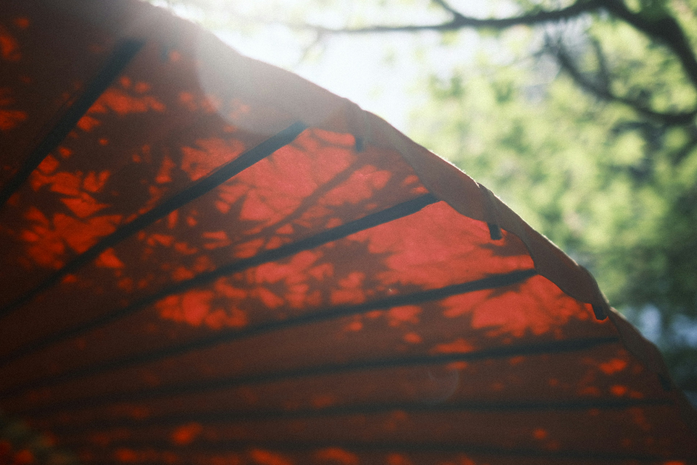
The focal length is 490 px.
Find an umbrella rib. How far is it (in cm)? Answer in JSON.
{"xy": [361, 410], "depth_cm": 56.2}
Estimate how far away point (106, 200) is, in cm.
41.7
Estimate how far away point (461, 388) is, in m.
0.542
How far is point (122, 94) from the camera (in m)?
0.366
